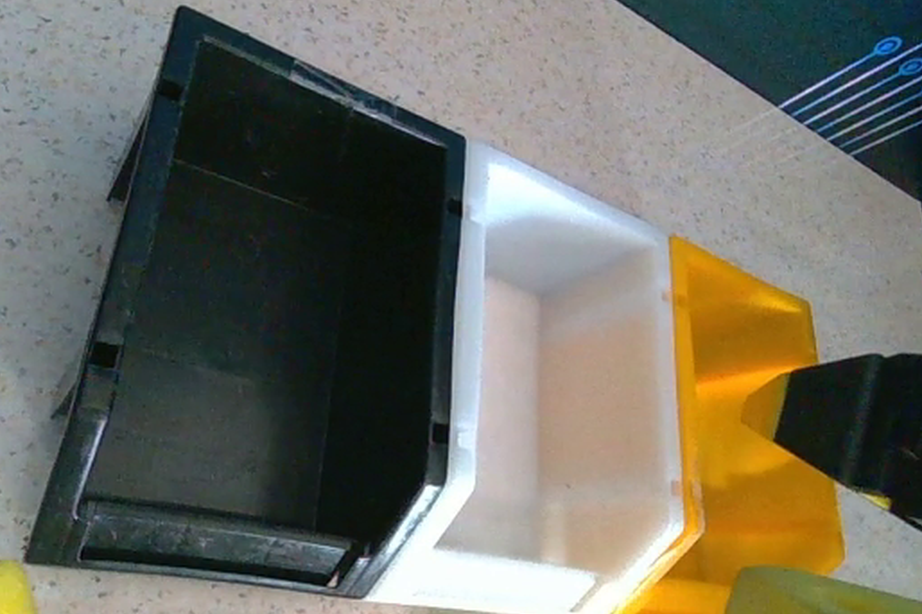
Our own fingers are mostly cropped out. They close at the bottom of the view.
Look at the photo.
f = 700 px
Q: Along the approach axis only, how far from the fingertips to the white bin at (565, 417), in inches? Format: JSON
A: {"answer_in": 9.1}
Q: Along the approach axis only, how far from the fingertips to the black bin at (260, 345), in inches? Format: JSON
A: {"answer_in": 7.7}
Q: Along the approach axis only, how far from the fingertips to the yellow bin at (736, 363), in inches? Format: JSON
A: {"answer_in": 11.6}
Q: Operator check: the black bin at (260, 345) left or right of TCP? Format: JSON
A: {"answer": "left"}
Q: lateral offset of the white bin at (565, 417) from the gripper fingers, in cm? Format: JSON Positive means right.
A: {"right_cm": 9.4}
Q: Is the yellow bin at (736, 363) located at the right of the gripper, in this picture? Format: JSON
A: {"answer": true}
